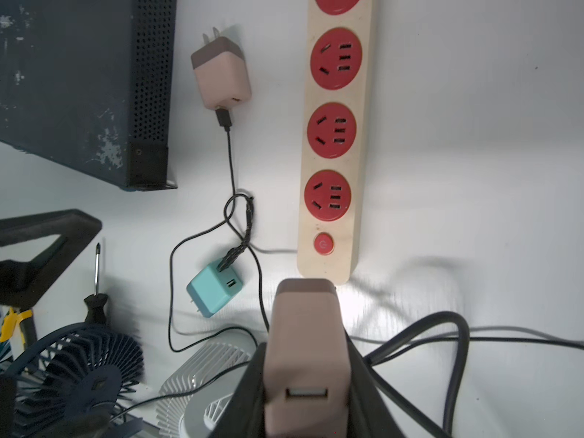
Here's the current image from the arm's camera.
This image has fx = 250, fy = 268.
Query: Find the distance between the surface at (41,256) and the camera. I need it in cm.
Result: 13.6
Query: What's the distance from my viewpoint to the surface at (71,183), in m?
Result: 0.374
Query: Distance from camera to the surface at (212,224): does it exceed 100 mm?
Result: Yep.
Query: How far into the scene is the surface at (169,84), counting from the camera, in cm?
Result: 26.7
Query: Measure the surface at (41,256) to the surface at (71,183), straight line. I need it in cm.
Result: 31.1
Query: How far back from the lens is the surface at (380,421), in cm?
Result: 5.9
